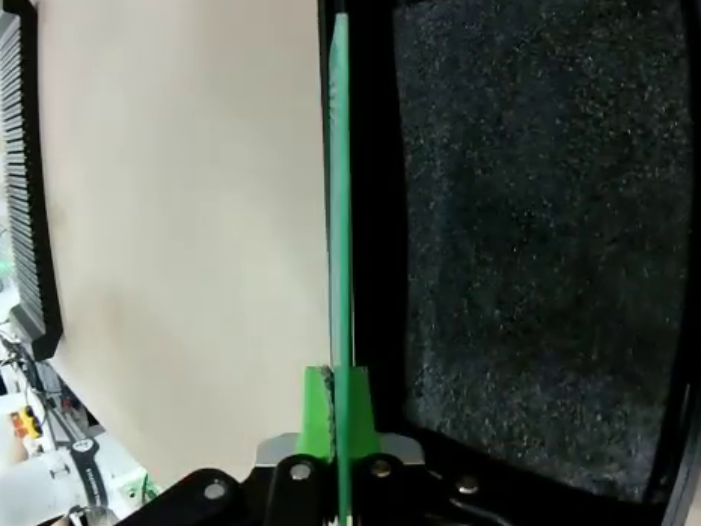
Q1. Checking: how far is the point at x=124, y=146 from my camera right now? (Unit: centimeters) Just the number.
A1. 38.6

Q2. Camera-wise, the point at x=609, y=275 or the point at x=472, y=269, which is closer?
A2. point at x=609, y=275

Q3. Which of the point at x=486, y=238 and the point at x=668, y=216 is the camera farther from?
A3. point at x=486, y=238

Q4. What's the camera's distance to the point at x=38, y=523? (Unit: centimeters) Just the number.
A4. 71.7

